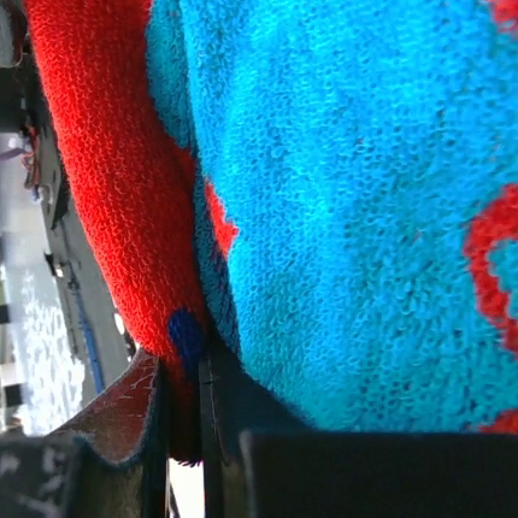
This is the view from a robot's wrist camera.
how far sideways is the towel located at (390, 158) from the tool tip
3.2 cm right

